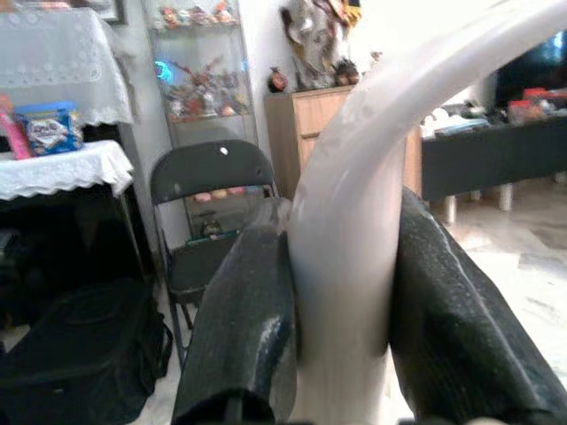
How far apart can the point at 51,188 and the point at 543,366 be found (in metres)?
1.351

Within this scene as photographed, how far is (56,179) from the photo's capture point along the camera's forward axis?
114.8 centimetres

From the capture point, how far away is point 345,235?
60 millimetres

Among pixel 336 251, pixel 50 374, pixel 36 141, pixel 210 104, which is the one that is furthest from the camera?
pixel 210 104

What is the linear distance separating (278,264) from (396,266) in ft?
0.074

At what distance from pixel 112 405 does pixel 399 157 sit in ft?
3.853

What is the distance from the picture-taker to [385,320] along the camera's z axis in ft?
0.232

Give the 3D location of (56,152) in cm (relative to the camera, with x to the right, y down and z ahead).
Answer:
(-76.1, -18.1, 117.9)

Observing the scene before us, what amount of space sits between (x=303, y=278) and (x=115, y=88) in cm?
146.1

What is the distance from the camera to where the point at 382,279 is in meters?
0.065

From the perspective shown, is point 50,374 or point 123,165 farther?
point 123,165

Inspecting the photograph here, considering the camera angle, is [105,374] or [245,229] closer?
[245,229]

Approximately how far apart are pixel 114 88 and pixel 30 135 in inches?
12.77

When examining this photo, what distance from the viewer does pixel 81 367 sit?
36.00 inches

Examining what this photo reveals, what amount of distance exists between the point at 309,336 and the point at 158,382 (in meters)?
1.272

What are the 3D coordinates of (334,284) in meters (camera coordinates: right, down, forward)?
(0.009, 0.014, 0.064)

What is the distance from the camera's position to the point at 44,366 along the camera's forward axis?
93.5 centimetres

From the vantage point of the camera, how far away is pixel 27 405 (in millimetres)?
921

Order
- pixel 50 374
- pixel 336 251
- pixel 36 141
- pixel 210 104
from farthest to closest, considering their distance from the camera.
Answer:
1. pixel 210 104
2. pixel 36 141
3. pixel 50 374
4. pixel 336 251

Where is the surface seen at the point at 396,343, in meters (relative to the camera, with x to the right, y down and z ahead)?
(0.022, 0.027, 0.071)

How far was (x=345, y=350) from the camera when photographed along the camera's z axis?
0.230 feet

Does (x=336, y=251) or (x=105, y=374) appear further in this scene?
(x=105, y=374)

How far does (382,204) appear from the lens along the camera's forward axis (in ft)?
0.195
